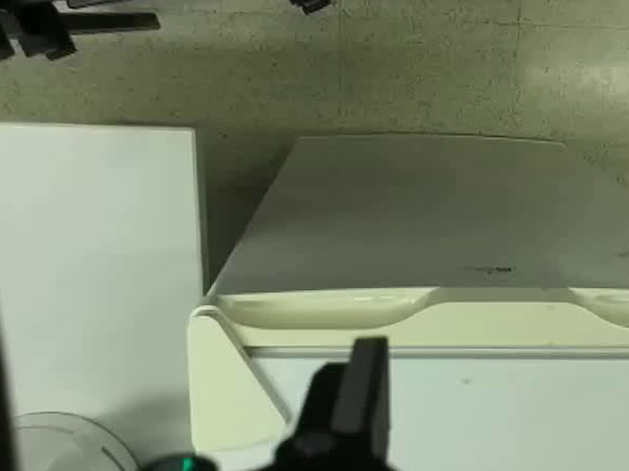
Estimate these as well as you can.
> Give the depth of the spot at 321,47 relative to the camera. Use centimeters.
I'd estimate 136.2 cm.
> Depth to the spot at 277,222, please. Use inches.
Roughly 32.6 in.
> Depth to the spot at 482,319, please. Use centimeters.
Somewhere near 58.2 cm.
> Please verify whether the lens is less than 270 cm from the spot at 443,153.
Yes.
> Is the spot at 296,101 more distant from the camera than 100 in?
No.
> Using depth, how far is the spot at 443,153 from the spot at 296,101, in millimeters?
Roughly 314 mm in a straight line.
